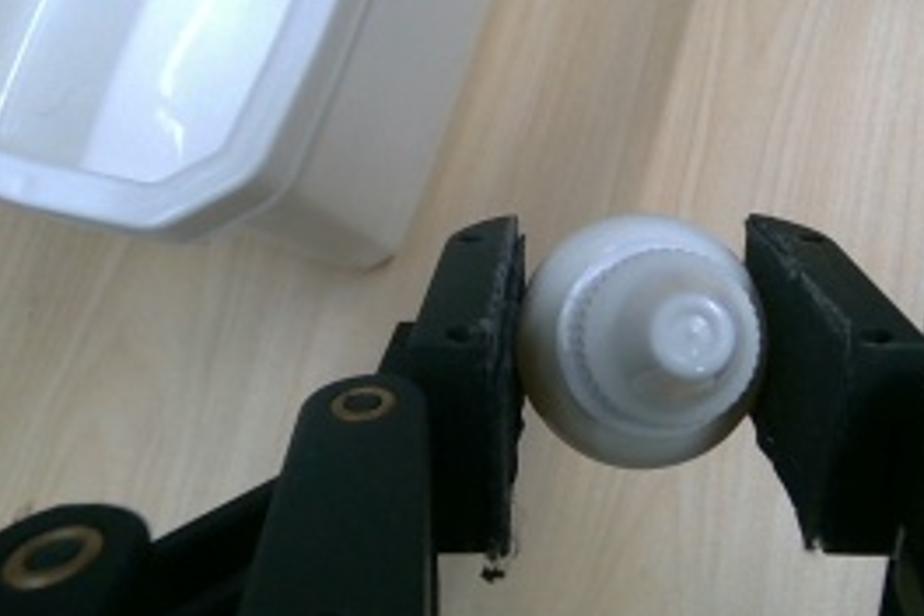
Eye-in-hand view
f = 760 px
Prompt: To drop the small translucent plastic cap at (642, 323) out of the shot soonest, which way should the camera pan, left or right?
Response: left

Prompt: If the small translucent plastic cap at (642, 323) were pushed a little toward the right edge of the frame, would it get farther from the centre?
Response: yes

